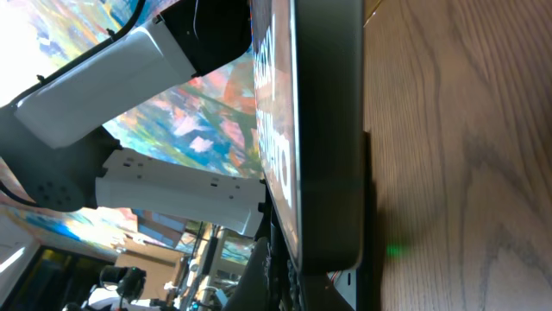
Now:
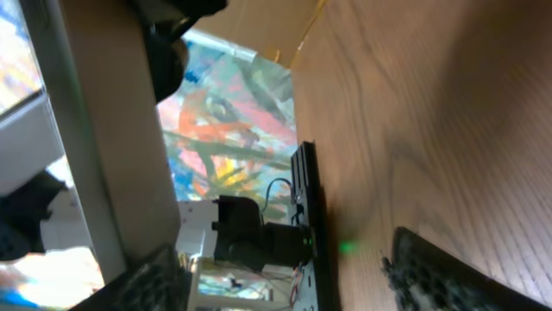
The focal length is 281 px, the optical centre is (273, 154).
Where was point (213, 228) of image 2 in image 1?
[259, 209]
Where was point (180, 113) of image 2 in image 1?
[228, 82]
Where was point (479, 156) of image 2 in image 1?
out of view
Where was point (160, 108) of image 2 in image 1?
[210, 75]
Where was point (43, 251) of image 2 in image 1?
[96, 207]
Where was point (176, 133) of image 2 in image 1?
[220, 101]
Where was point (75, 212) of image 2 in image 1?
[128, 173]
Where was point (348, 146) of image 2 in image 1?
[414, 143]
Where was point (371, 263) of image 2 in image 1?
[426, 275]
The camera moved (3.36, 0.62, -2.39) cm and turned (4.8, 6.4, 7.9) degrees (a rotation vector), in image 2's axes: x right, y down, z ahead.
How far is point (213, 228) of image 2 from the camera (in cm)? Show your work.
Match in image 1: (259, 209)
Lens distortion: small
Corrected for the turn = (259, 209) rotated by (-4.8, -6.4, -7.9) degrees = (236, 238)
Parallax in x = 236 − 213 = 23 px
Pixels from centre = 236 − 273 = -37 px
Depth = (focal length × move right − pixels from centre × move ahead) / parallax = (281 × 3.36 − (-37) × (-2.39)) / 23 = (944.16 − 88.43) / 23 = 855.73 / 23 = 37.2 cm
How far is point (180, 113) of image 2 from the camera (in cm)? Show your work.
Match in image 1: (228, 82)
Lens distortion: small
Corrected for the turn = (228, 82) rotated by (-4.8, -6.4, -7.9) degrees = (188, 114)
Parallax in x = 188 − 180 = 8 px, too small to triangulate
Depth by eye ≈ 100.8 cm
